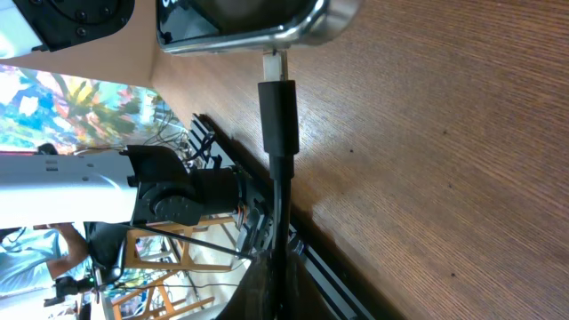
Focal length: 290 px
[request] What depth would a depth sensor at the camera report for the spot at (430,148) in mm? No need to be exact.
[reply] 234 mm
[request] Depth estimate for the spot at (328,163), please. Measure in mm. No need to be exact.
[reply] 317 mm
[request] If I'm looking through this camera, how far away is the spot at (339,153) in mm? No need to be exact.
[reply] 305 mm
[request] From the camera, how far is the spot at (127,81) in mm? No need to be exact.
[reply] 769 mm
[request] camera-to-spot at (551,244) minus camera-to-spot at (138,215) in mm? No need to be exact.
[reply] -127 mm
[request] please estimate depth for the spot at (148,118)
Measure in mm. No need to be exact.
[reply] 2638 mm
